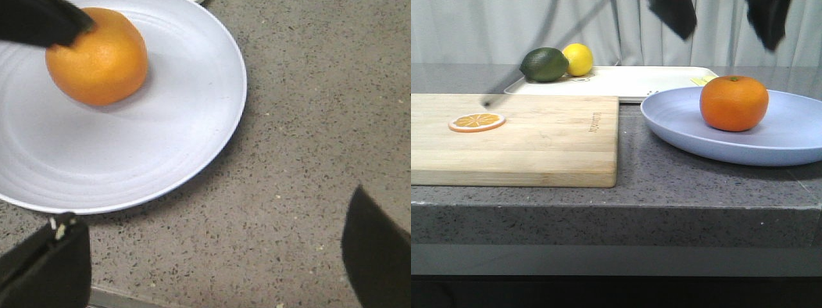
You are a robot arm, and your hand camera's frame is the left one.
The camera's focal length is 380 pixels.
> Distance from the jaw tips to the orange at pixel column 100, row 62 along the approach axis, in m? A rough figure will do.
0.17 metres
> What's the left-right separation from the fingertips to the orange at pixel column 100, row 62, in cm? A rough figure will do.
left: 8 centimetres
